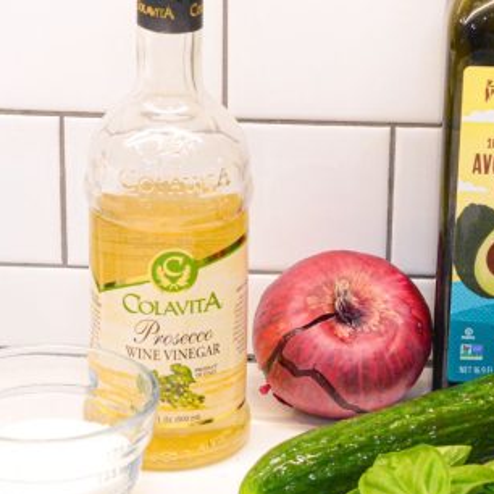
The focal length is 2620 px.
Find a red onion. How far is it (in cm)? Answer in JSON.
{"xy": [341, 334], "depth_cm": 128.8}
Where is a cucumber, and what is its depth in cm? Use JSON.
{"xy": [373, 435], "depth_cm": 123.6}
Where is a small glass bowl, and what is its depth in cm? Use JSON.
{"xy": [44, 439], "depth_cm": 115.4}
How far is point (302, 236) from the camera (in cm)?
136.3
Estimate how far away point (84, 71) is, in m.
1.323
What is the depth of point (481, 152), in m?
1.268
